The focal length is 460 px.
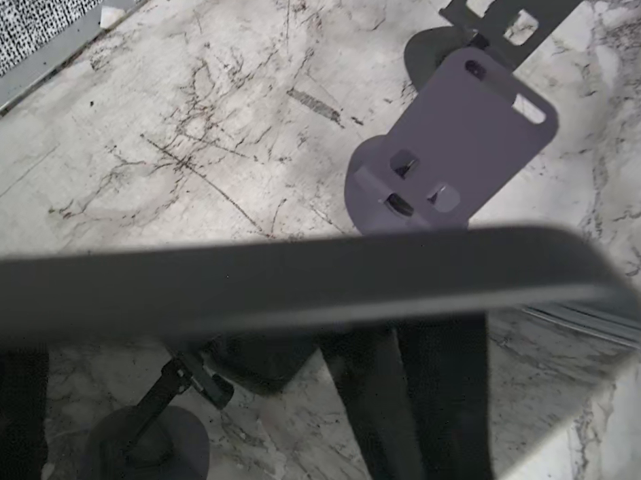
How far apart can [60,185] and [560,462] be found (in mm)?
317

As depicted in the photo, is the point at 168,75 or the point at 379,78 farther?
the point at 379,78

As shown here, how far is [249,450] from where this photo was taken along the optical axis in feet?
0.780

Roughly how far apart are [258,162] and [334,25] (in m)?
0.133

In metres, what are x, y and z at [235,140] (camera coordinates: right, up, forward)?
(-0.058, 0.062, 0.297)

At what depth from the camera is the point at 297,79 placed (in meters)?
0.327

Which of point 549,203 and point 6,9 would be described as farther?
point 549,203

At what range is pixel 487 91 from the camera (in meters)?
0.231

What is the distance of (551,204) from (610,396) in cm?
11.3

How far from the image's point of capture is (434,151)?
0.252 m

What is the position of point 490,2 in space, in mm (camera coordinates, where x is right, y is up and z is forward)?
(102, 140, 307)

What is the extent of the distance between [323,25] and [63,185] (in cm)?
22.4

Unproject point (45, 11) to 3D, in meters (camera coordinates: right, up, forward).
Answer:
(-0.198, 0.155, 0.285)

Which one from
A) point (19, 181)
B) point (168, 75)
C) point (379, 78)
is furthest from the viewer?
point (379, 78)

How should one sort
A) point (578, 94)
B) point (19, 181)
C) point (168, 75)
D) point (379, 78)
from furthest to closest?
point (578, 94), point (379, 78), point (168, 75), point (19, 181)

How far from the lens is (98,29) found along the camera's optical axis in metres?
0.315

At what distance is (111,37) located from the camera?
296 mm

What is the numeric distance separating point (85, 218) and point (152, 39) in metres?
0.138

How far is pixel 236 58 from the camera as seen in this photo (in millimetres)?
319

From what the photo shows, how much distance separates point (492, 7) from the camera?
0.307 meters

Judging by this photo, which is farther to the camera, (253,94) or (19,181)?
(253,94)

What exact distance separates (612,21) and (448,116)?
0.935ft

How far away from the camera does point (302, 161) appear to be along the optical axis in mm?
306
